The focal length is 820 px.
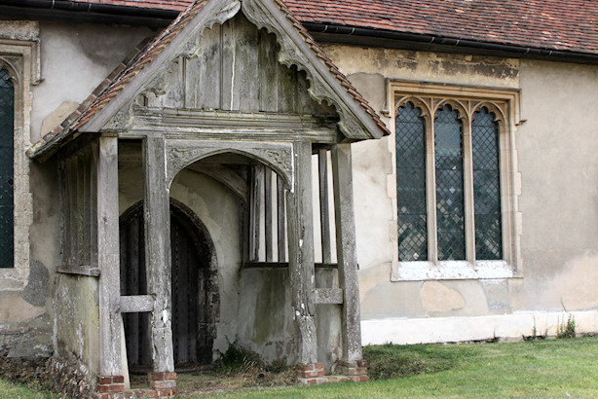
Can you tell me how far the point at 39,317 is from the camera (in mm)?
9914

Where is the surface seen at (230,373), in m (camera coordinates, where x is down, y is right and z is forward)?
(2.17, -0.86, 10.21)

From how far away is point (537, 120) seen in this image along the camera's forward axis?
13100mm

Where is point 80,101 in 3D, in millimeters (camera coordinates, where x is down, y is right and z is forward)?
(-1258, -2811, 10353)

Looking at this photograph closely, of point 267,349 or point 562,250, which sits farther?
point 562,250

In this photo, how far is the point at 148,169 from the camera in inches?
319

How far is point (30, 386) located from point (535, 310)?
7665 millimetres

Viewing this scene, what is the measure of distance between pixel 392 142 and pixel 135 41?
405 centimetres

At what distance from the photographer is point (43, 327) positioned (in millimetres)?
9919

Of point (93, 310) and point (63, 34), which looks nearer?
point (93, 310)

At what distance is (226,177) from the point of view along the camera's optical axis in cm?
1102

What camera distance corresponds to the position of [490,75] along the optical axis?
42.0ft

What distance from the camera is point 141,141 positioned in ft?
28.9

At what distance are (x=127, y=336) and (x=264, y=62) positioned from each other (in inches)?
186

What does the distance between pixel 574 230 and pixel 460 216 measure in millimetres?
1946

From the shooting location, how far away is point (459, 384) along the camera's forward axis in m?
8.38

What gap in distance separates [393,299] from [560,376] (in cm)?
350

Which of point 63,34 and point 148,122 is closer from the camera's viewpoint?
point 148,122

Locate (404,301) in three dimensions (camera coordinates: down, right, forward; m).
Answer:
(1.48, 1.53, 11.95)

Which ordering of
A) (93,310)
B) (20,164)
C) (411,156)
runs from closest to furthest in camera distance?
1. (93,310)
2. (20,164)
3. (411,156)

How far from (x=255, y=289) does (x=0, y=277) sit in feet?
10.6

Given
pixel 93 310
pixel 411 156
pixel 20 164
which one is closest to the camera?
pixel 93 310

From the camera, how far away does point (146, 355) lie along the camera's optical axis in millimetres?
11467
